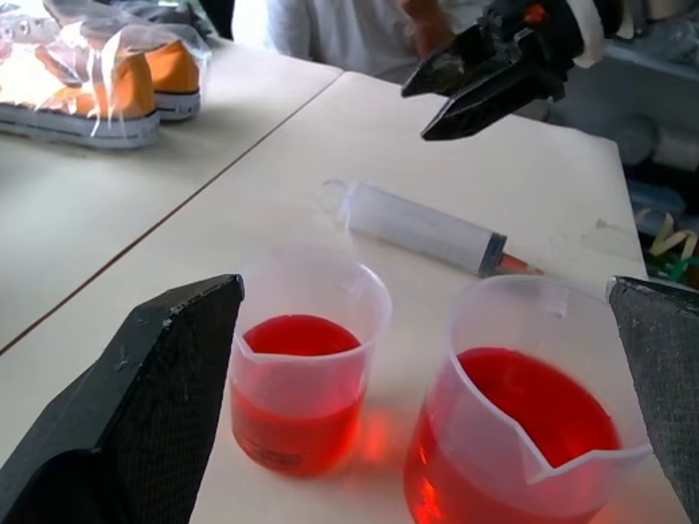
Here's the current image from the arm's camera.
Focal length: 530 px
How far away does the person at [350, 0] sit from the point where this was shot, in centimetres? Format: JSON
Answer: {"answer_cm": 91.6}
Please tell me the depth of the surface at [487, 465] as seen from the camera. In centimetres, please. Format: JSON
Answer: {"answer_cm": 19.4}
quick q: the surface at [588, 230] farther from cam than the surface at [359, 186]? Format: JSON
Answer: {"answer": true}
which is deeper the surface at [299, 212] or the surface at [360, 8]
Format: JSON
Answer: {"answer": "surface at [360, 8]"}
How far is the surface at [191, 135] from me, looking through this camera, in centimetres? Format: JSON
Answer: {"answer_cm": 52.6}
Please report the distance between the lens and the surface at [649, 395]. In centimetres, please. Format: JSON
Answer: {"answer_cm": 8.4}
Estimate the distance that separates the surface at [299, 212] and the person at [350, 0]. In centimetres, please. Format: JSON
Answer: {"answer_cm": 62.8}
